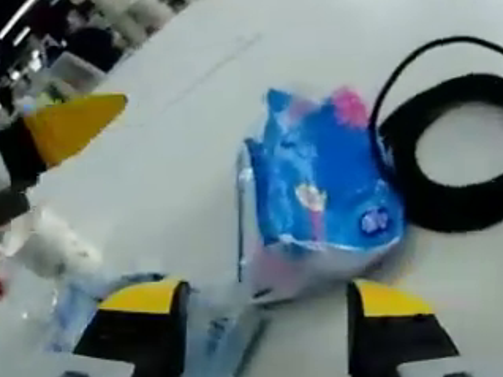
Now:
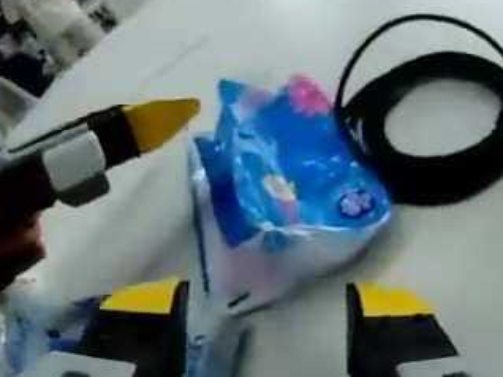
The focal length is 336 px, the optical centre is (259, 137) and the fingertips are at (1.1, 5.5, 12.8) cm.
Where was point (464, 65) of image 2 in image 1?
[498, 89]
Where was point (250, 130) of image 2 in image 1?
[294, 139]
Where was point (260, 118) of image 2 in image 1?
[305, 126]
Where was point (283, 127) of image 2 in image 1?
[327, 137]
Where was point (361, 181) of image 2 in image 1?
[383, 199]
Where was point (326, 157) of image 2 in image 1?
[359, 171]
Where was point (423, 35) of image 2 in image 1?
[460, 57]
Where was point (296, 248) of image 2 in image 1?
[312, 259]
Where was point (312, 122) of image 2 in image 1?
[353, 134]
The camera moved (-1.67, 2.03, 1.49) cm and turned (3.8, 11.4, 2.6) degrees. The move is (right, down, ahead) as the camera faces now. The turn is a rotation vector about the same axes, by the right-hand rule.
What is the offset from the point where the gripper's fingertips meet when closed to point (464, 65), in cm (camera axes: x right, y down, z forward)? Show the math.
Same point in image 1: (498, 89)
Lens distortion: too large to triangulate
Estimated depth ≈ 17.3 cm
Right of the camera ≈ 12.4 cm
Down from the camera ≈ -4.4 cm
From the fingertips = (right, down, depth) − fingertips = (12.4, -4.4, 17.3) − (1.1, 5.5, 12.8) = (11.3, -9.9, 4.5) cm
Between the fingers? no
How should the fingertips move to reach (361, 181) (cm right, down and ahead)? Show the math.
Same point in image 1: (383, 199)
Lens distortion: too large to triangulate
Estimated depth ≈ 15.3 cm
Right of the camera ≈ 4.8 cm
Down from the camera ≈ 2.1 cm
From the fingertips = (right, down, depth) − fingertips = (4.8, 2.1, 15.3) − (1.1, 5.5, 12.8) = (3.7, -3.4, 2.5) cm
Between the fingers? no
